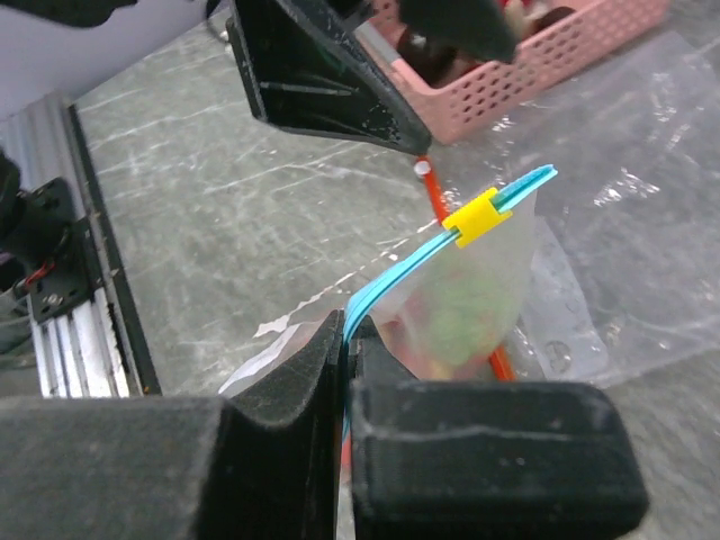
How far away does point (213, 252) sit from the point where this was shot?
A. 472 millimeters
B. 160 millimeters
C. 93 millimeters
D. 275 millimeters
A. 472 millimeters
How far away does the yellow slider at (477, 216) sit from the point where this was shot?
A. 56 millimeters
B. 103 millimeters
B. 103 millimeters
How far away does point (171, 155) sit from the point where this was shot?
A. 1704 millimeters
B. 1170 millimeters
C. 551 millimeters
D. 803 millimeters
C. 551 millimeters
How far away does point (542, 498) sit from the point where this was shot?
A. 23 millimeters
B. 34 millimeters
B. 34 millimeters
How far away does point (622, 320) sit from the point where this was shot?
A. 348 millimeters
B. 497 millimeters
A. 348 millimeters
How far away does point (603, 330) sit from the point where this was shot?
A. 1256 millimeters
B. 349 millimeters
C. 662 millimeters
D. 184 millimeters
B. 349 millimeters
So how far away from us is point (611, 362) in this picture?
A. 214 millimeters
B. 338 millimeters
B. 338 millimeters
If I'm looking through this camera, how far away is point (227, 224)?
A. 483 millimeters
B. 1112 millimeters
C. 733 millimeters
A. 483 millimeters
